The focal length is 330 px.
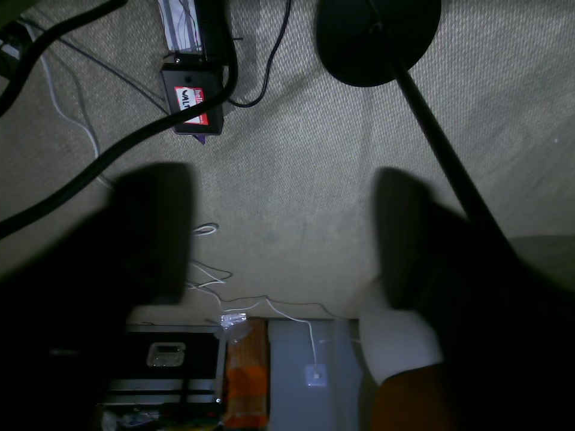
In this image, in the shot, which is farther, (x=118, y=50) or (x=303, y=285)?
(x=303, y=285)

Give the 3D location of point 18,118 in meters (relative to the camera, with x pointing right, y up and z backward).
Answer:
(-0.567, 0.204, -0.674)

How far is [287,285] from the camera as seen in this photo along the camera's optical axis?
122.3 cm

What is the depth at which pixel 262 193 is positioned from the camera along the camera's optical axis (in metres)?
0.863

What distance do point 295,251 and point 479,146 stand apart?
0.581 m

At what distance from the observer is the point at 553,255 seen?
1.100 m

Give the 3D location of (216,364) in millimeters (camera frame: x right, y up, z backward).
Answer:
(-330, -693, -1512)

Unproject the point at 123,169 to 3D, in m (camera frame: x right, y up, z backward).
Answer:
(-0.398, 0.111, -0.785)

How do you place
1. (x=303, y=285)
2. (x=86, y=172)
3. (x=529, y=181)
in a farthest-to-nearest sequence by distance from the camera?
(x=303, y=285)
(x=529, y=181)
(x=86, y=172)

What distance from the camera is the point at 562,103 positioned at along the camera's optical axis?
68.1 centimetres

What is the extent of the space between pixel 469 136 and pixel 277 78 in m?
0.443

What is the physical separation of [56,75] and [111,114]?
11.1cm

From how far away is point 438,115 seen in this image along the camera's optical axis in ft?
2.276

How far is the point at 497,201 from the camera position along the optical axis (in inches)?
35.29

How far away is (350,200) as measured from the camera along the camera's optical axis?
89.4 cm

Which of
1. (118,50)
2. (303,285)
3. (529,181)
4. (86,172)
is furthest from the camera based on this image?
(303,285)

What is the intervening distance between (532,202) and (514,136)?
0.876 feet

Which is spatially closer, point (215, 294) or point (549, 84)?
point (549, 84)

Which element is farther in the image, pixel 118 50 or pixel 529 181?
pixel 529 181

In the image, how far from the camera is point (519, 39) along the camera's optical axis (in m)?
0.584

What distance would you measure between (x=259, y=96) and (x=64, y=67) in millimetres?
365

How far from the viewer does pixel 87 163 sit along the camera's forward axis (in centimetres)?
77.0

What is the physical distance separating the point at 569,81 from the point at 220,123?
2.242ft
